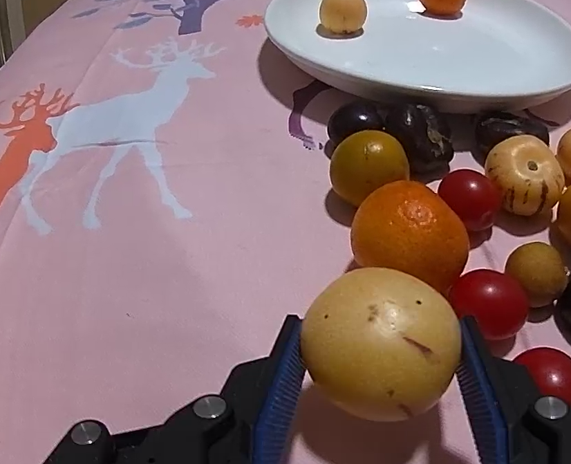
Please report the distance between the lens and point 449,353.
Roughly 9.6 cm from the viewpoint.
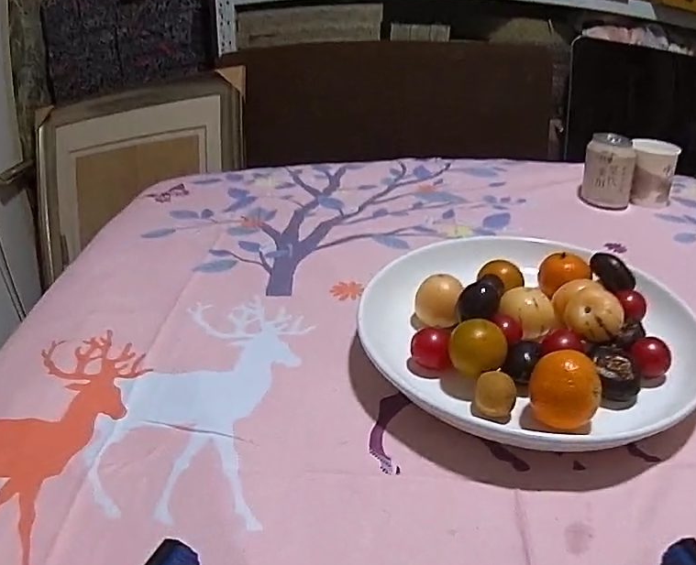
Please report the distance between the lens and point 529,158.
Roughly 150.3 cm from the viewpoint.
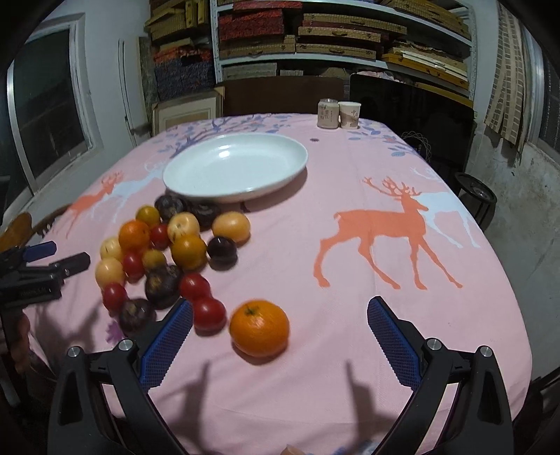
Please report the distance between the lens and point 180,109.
Roughly 128.8 cm from the viewpoint.
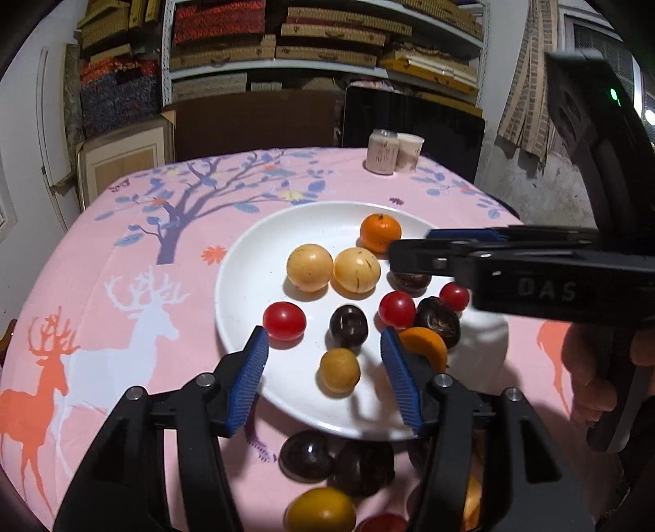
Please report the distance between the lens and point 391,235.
Roughly 25.5 cm from the viewpoint.
